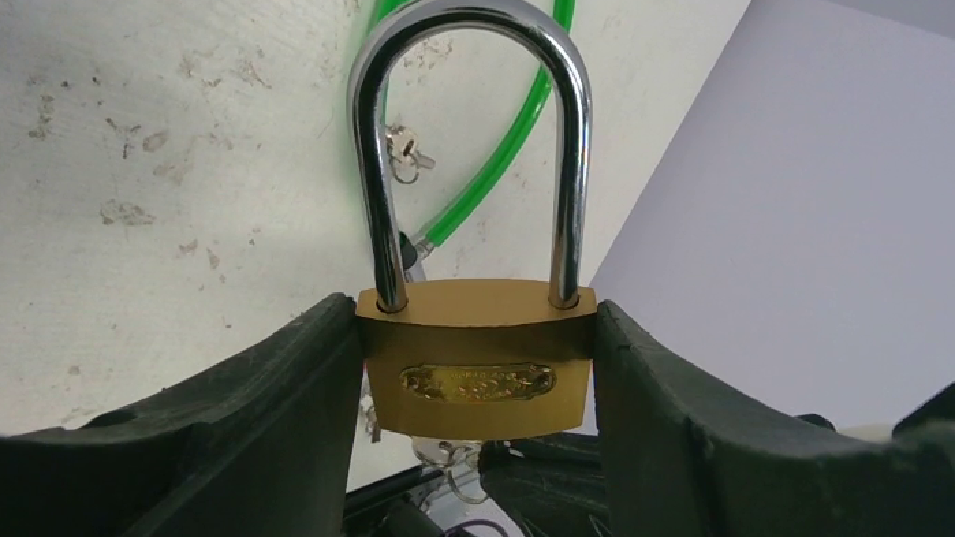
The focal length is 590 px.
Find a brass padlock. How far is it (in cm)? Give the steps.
Location: (476, 343)
Endpoints: (368, 218), (584, 212)
Apparent span = √((584 − 368)² + (218 − 212)²) = 216 px
Real span ≈ 4.6 cm
Depth = focal length × real span ÷ apparent span = 590 × 4.6 ÷ 216 = 12.6 cm
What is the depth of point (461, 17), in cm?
11.2
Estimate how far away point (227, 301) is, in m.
0.300
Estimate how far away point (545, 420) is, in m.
0.140
